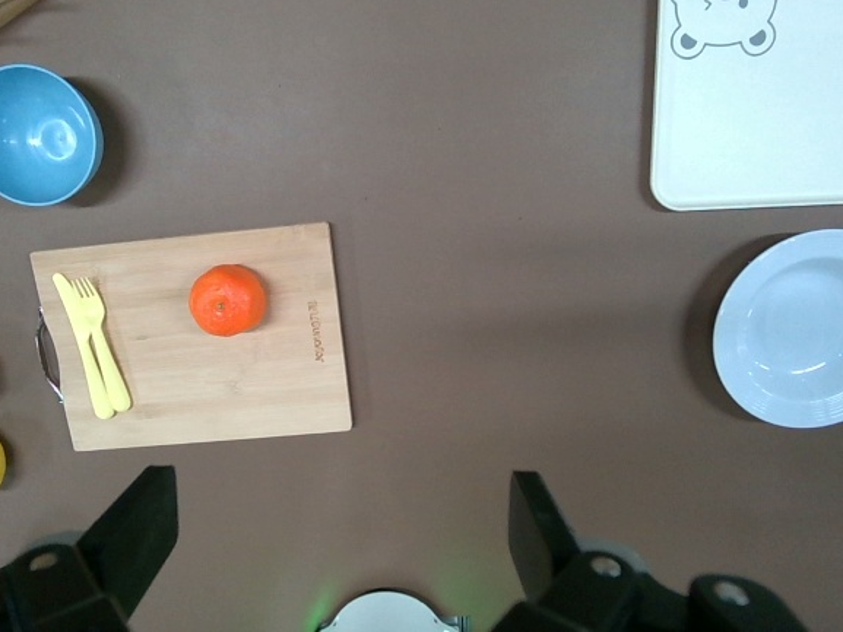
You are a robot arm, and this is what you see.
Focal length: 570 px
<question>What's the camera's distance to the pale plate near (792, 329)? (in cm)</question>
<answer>About 62.1 cm.</answer>
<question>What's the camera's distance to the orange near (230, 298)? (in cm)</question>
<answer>About 56.2 cm.</answer>
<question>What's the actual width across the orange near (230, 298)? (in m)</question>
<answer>About 0.078 m.</answer>
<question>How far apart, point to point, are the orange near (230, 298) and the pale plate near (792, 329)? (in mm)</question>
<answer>About 609 mm.</answer>
